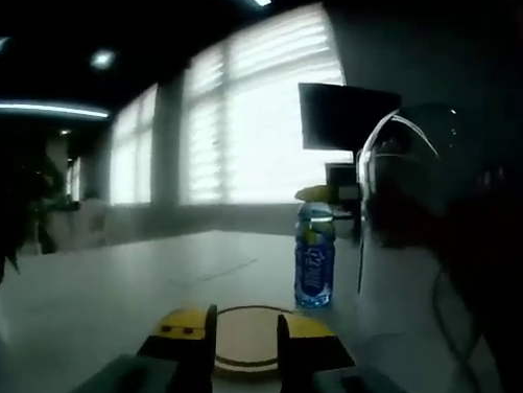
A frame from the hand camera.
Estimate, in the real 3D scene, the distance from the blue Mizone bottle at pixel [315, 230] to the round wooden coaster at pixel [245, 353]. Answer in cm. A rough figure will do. 22 centimeters
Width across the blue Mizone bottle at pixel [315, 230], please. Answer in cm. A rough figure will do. 7 centimeters
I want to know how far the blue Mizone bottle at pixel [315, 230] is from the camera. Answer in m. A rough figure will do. 0.35 meters
